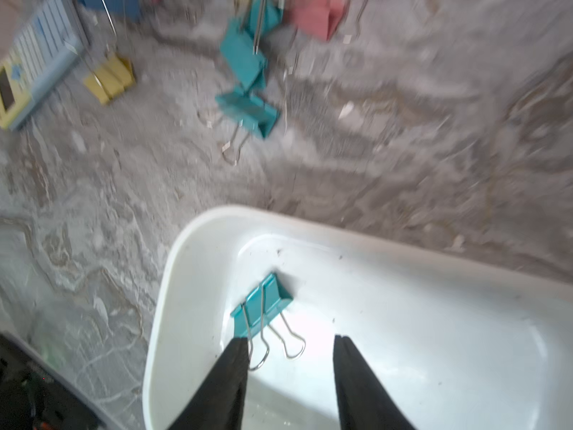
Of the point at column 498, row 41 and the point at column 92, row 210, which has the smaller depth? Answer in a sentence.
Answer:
The point at column 498, row 41 is nearer.
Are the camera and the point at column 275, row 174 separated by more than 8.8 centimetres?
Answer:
yes
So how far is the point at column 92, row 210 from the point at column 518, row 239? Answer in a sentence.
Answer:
They're about 38.5 centimetres apart.
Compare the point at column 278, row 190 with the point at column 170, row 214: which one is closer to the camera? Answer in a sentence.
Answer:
That would be the point at column 278, row 190.
